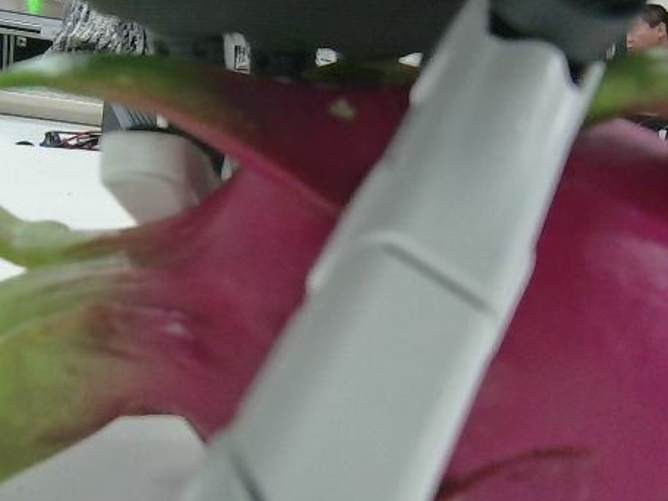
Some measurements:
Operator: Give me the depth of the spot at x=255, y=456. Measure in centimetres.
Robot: Roughly 8.1 centimetres from the viewpoint.
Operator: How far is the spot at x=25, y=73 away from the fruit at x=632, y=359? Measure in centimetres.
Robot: It comes to 11.2 centimetres.
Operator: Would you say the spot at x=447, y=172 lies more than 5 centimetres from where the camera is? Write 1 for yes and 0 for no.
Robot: 1
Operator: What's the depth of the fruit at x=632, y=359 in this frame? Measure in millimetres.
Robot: Around 106 millimetres.
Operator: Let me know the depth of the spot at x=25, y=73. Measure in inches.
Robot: Estimated at 4.6 inches.
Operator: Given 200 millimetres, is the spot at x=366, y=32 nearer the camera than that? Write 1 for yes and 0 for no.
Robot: 1
